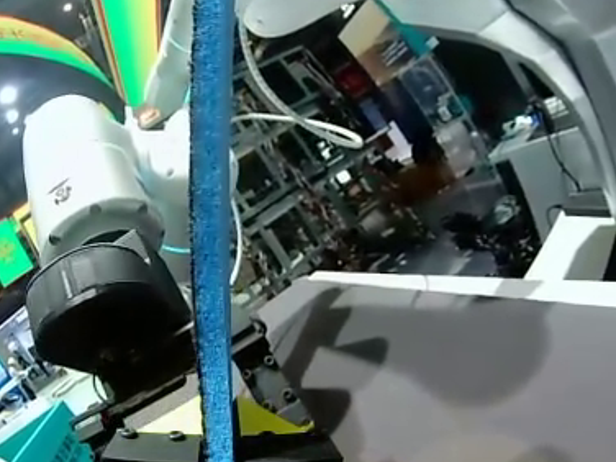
**Question:** i need the depth for the insole located at x=213, y=208
Measure in metres. Number only.
**Answer:** 0.07

**Question:** Which sits further from the lens, the spot at pixel x=118, y=48 or the spot at pixel x=58, y=305?
**Answer:** spot at pixel x=118, y=48

**Question:** How far back from the spot at pixel x=130, y=258 is the spot at pixel x=123, y=87 along the optical axis? Measure in metres. Number only.
**Answer:** 4.48

